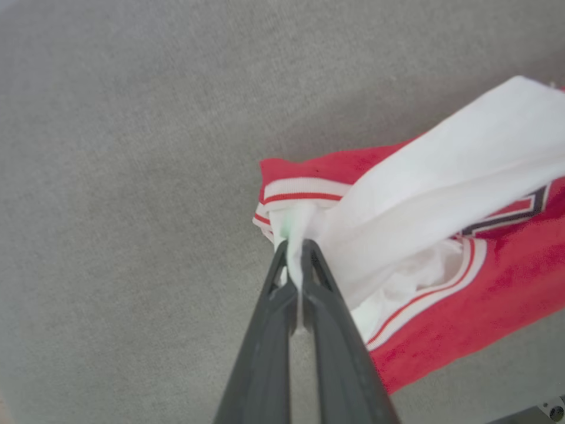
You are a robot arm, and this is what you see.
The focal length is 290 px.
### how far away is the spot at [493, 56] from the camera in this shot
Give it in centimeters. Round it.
Approx. 20 centimeters

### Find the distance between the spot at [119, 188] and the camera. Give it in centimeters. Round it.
Approx. 25 centimeters

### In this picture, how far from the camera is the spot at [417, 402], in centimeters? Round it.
Approx. 23 centimeters

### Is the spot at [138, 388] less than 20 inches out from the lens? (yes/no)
Yes

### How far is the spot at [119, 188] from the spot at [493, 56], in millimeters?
Approx. 325 millimeters

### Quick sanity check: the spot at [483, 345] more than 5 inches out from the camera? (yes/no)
Yes

